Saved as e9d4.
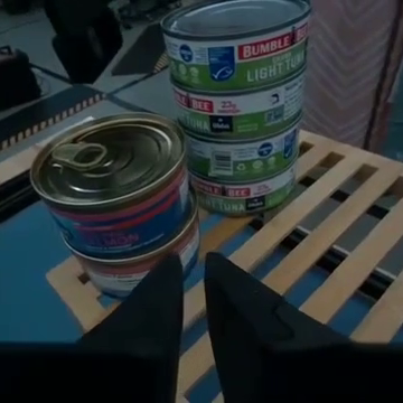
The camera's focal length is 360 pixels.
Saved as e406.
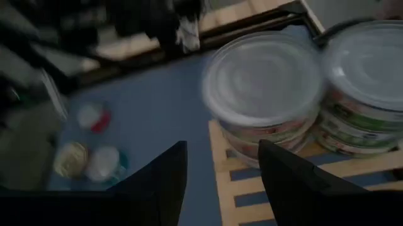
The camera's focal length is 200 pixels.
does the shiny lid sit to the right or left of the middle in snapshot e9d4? left
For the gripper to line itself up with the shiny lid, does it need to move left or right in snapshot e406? right
